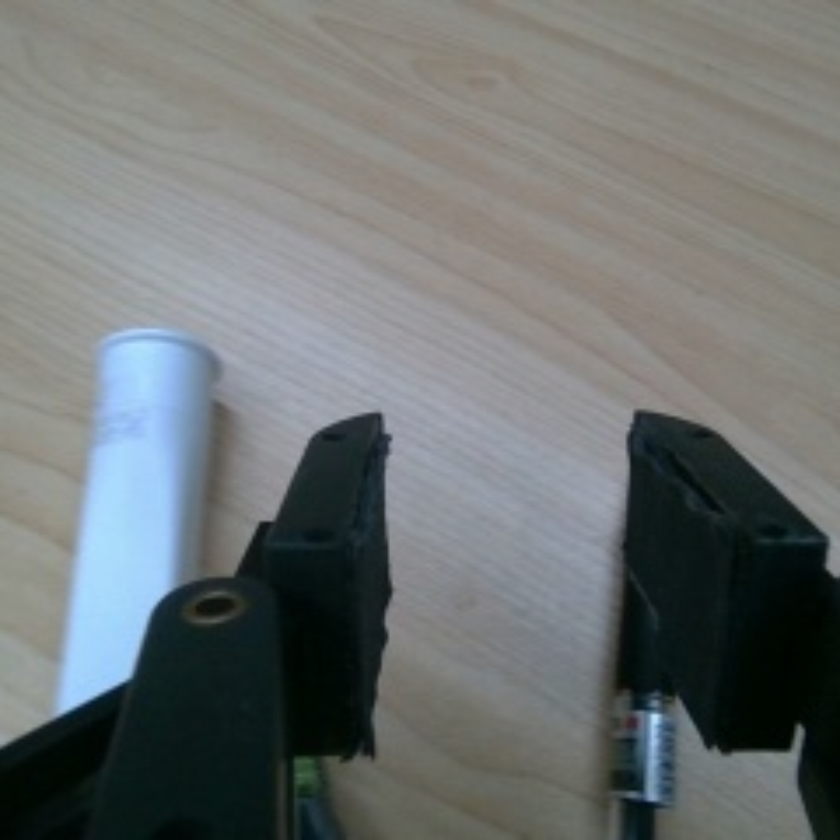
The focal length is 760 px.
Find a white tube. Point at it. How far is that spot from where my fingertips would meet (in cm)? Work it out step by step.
Where the fingertips would meet: at (503, 464), depth: about 11.2 cm
White tube: at (141, 502), depth: about 14.5 cm
Ahead = object depth - fingertip depth = 14.5 - 11.2 = 3.3 cm
Right of the fingertips: about -6.6 cm
Down from the fingertips: about 0.9 cm
Straight-line distance = sqrt(ahead^2 + right^2 + down^2) = sqrt(3.3^2 + (-6.6)^2 + 0.9^2) = 7.4 cm
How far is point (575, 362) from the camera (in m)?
0.19
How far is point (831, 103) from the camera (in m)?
0.25
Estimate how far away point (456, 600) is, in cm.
16.2
